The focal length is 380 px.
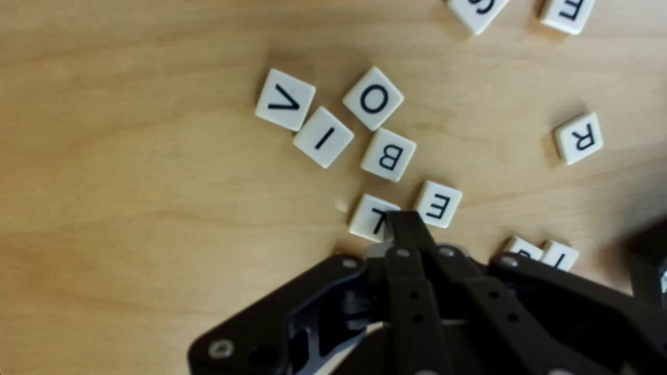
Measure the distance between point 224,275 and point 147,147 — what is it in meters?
0.06

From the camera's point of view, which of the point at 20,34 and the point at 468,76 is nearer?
the point at 20,34

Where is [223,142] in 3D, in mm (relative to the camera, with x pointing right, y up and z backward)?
(-44, 19, -150)

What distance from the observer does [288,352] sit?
88 millimetres

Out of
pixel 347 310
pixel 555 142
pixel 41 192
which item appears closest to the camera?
pixel 347 310

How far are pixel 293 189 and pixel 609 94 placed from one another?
0.485 ft

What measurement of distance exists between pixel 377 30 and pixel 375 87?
0.02 metres

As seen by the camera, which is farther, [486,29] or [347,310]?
[486,29]

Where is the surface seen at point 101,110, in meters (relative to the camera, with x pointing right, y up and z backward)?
(-0.085, 0.029, -0.139)

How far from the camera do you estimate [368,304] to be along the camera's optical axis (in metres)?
0.12

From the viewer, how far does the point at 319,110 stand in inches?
5.85

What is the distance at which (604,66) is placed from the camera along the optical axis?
0.17 metres

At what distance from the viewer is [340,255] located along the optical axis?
0.12 meters

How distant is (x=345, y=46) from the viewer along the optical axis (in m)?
0.15

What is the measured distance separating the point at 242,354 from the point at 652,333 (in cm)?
9.5

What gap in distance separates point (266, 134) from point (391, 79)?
5.4 cm

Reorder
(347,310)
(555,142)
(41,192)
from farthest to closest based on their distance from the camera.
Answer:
(555,142)
(41,192)
(347,310)

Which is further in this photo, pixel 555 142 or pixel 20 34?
pixel 555 142

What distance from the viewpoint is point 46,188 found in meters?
0.14

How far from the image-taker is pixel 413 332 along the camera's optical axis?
83 mm

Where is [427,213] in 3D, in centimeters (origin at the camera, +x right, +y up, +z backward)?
(4.1, -1.0, -17.2)

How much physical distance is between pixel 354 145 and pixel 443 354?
100 mm

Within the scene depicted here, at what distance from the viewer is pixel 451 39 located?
15.2 centimetres
